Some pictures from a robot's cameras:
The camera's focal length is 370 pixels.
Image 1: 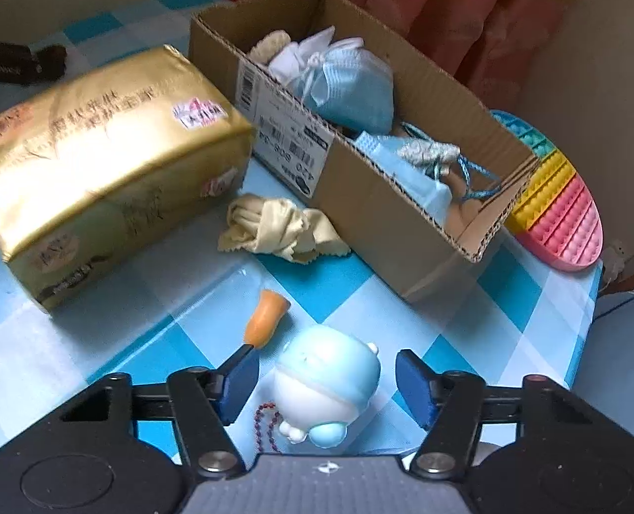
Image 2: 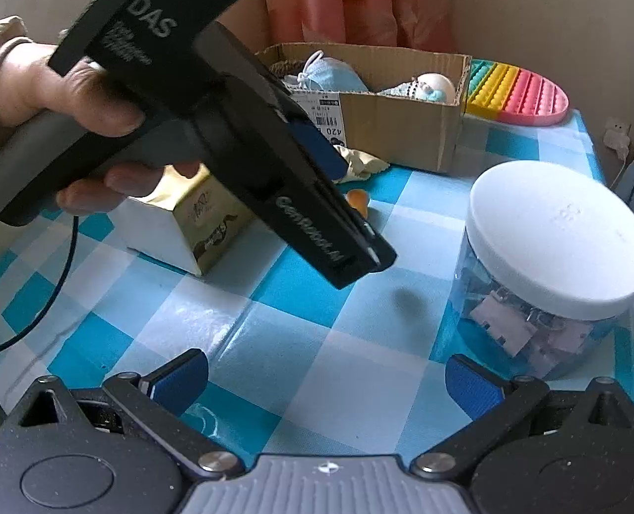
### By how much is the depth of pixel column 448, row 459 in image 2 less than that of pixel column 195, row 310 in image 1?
12.8 cm

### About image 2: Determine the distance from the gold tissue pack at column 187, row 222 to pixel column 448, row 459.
approx. 19.5 cm

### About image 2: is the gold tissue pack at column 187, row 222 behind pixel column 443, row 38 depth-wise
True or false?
false

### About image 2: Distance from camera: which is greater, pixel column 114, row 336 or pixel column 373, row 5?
pixel column 373, row 5

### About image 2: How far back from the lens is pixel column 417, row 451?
approx. 14.9 cm

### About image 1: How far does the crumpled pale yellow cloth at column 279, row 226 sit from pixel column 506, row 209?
approx. 12.7 cm

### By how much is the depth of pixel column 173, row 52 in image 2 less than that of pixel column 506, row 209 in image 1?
10.4 cm

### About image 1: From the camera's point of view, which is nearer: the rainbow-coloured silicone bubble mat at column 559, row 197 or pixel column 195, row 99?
pixel column 195, row 99

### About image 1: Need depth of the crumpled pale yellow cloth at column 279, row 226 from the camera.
approx. 18.7 cm

